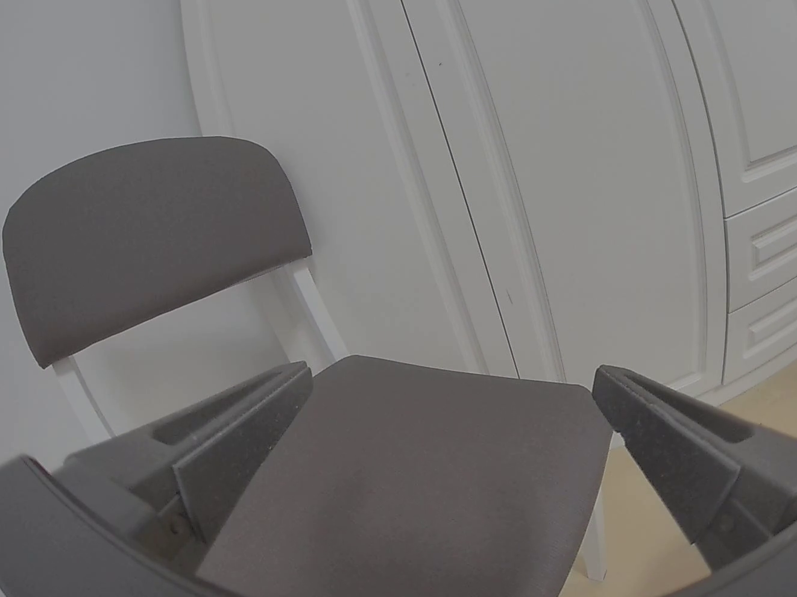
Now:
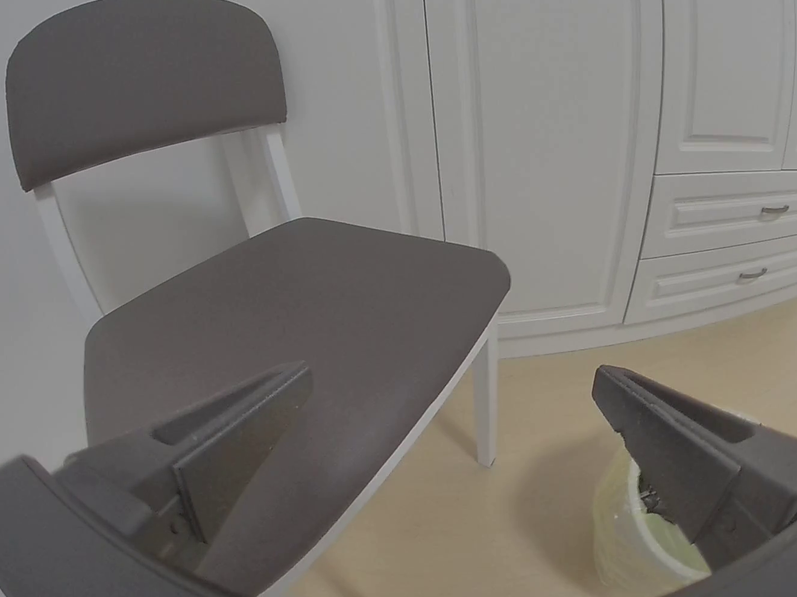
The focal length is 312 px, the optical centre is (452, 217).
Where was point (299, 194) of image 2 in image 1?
[341, 329]
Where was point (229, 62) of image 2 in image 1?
[238, 203]
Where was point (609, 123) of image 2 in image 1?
[665, 177]
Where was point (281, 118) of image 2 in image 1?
[306, 252]
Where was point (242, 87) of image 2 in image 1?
[256, 228]
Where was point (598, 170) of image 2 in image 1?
[665, 232]
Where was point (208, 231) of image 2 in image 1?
[253, 364]
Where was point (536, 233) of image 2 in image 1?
[611, 319]
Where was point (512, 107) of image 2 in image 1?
[556, 190]
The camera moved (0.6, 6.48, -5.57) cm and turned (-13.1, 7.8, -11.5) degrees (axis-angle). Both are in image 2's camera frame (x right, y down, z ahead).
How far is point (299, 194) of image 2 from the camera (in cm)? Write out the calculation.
Match in image 1: (341, 329)
Lens distortion: too large to triangulate
Estimated depth ≈ 53.2 cm
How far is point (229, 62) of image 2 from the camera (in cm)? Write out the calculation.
Match in image 1: (238, 203)
Lens distortion: too large to triangulate
Estimated depth ≈ 35.2 cm
